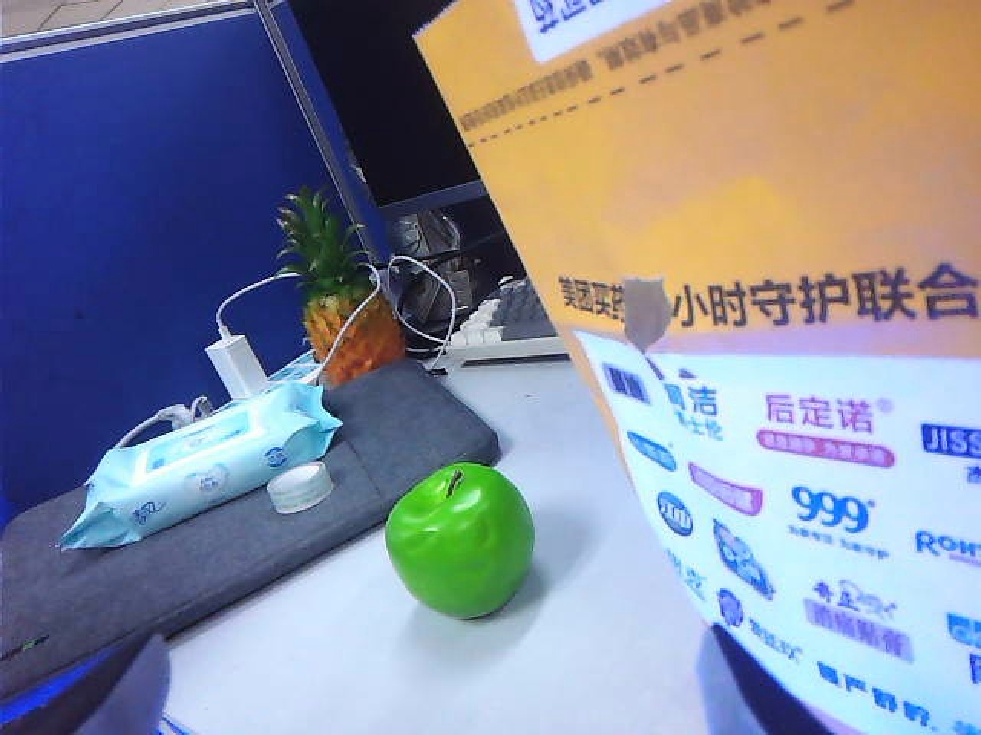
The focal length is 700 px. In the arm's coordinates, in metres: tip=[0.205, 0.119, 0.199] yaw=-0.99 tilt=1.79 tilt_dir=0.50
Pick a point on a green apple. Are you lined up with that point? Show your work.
Green apple: at (462, 529)
Going straight down, the gripper lands: below the image
Offset right in the image ≈ -0.057 m
Offset up in the image ≈ 0.235 m
Image right, in the arm's axes = (cos(yaw), sin(yaw)) = (cos(-0.99), sin(-0.99)) = (0.549, -0.836)
Image up, in the arm's axes = (-sin(yaw), cos(yaw)) = (0.836, 0.549)
Move = offset right × image right + offset up × image up = -0.057 × (0.549, -0.836) + 0.235 × (0.836, 0.549) = (0.165, 0.177) m
Goal = tip + move = (0.205, 0.119) + (0.165, 0.177) = (0.370, 0.296) m
Distance to move = √(0.165² + 0.177²) = 0.242 m
Lined up (within 0.02 m)? 0.242 ≥ 0.02, so no
